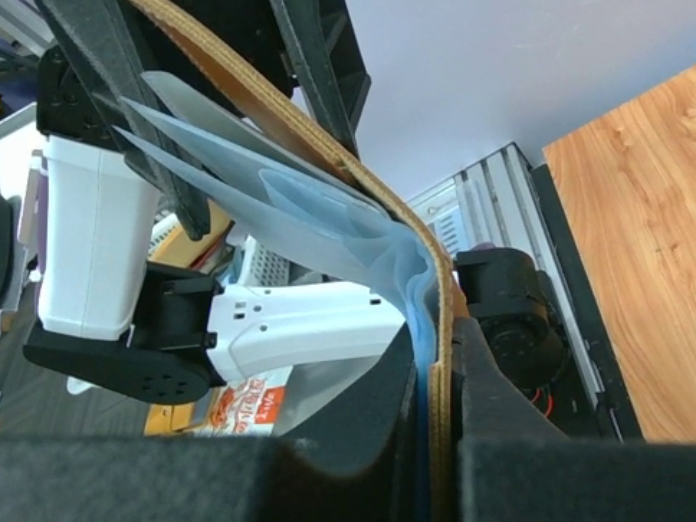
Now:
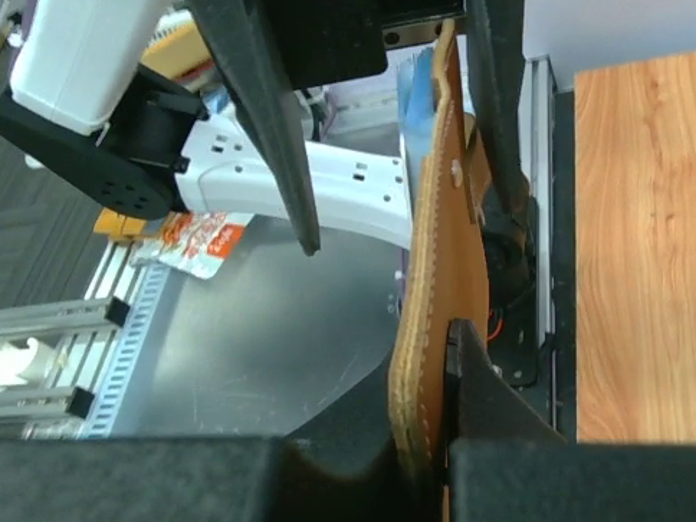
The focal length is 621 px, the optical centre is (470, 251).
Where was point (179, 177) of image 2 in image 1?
[210, 352]
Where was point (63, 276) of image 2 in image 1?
hidden
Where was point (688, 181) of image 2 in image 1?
[678, 209]
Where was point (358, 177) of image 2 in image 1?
[375, 301]
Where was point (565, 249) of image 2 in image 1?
[588, 309]
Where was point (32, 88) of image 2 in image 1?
[58, 313]
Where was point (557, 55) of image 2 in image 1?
[521, 138]
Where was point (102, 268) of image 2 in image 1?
hidden
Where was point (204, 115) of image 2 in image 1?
[220, 289]
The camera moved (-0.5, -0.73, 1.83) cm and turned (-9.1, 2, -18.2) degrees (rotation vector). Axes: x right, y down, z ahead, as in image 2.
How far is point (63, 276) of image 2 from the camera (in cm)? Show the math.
In image 1: hidden, so can't triangulate
Depth by eye ≈ 213.8 cm
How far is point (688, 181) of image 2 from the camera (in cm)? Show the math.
In image 1: (678, 209)
Lens distortion: small
Without the rotation = (678, 209) rotated by (9.1, -2, 18.2) degrees = (676, 176)
Parallax in x = 676 − 688 = -12 px
Pixels from centre = 676 − 470 = 206 px
Depth = (focal length × move right − pixels from centre × move ahead) ÷ parallax = (621 × (-0.5) − 206 × 1.83) ÷ (-12) = (-310.5 − 376.98) ÷ (-12) = -687.48 ÷ (-12) = 57.3 cm
